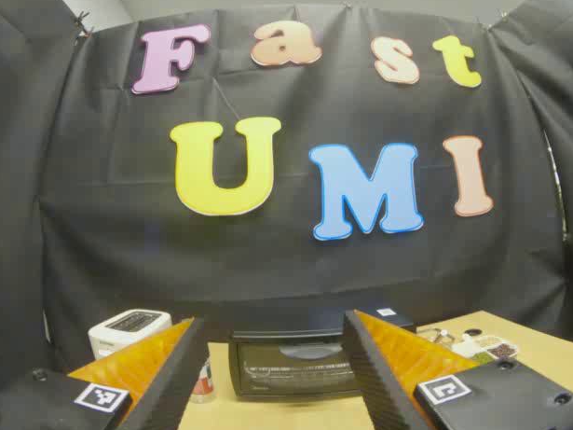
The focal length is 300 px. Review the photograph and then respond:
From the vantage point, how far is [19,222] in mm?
641

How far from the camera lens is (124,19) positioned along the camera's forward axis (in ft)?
5.386

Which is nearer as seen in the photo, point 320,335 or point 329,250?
point 320,335

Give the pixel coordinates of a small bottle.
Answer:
(200, 386)

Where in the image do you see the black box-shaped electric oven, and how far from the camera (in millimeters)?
(293, 367), 512 millimeters

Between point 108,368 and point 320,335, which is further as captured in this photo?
point 320,335

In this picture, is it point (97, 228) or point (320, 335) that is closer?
point (320, 335)

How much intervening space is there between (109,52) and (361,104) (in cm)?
103.9

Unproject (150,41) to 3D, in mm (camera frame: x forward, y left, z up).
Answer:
(912, 540, 780)

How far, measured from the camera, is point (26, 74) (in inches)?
24.66

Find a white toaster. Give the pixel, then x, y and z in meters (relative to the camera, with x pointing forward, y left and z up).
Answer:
(127, 329), at (0.542, 0.338, -0.295)

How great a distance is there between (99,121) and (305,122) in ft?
2.402

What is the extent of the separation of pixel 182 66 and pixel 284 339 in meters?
1.031

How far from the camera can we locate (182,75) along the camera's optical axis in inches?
35.75

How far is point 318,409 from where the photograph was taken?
0.480 meters

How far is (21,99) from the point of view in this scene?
630 mm

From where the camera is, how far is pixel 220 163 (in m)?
0.894

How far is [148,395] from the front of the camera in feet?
0.249

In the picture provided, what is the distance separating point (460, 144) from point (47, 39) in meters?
1.695

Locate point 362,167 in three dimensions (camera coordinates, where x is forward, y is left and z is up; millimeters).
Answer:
(927, -248, 169)
